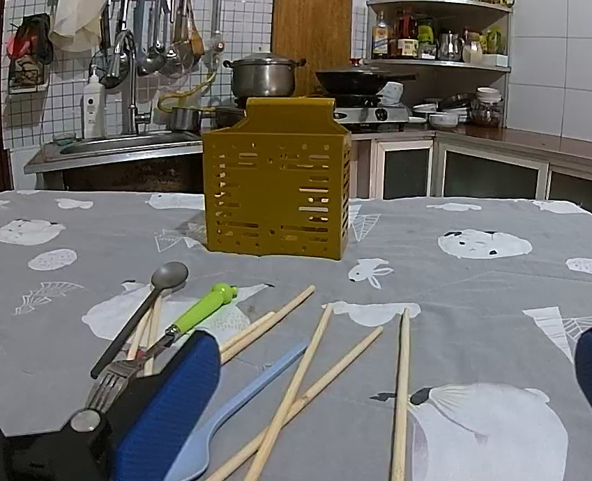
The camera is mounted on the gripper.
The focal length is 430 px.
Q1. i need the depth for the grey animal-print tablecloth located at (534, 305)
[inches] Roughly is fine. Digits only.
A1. 13

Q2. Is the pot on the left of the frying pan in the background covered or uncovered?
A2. Covered with a lid.

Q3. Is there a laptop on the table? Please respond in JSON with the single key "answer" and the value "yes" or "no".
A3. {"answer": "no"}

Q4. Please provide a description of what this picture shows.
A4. The picture shows a kitchen in which chopsticks, spoons and a fork lie on a table covered with a patterned cloth, in front of a perforated yellow holder, with a sink and a stove in the background.

